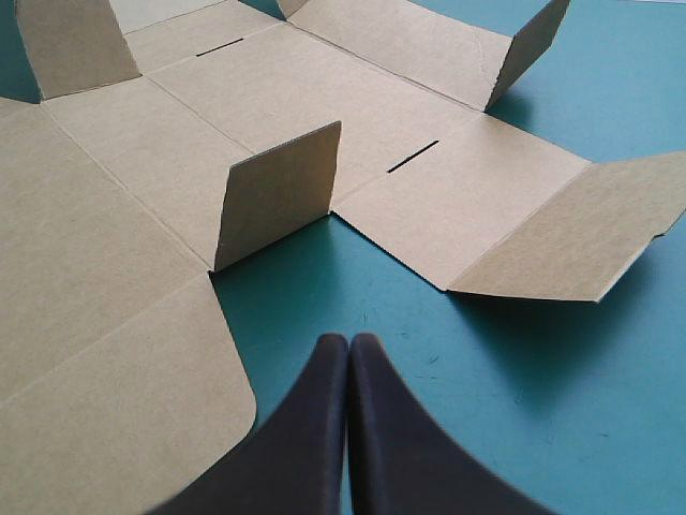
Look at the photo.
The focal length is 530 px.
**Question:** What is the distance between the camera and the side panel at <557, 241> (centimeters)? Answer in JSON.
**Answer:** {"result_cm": 31.3}

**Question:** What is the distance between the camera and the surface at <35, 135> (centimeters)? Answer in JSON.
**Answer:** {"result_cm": 43.2}

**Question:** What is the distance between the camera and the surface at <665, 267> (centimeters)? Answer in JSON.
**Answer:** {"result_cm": 33.7}

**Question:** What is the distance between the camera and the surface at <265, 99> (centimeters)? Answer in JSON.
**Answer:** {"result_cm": 47.7}

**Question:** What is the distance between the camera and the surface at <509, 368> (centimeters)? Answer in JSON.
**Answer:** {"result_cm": 28.6}

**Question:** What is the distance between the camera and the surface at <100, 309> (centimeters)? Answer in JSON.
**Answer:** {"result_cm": 31.1}

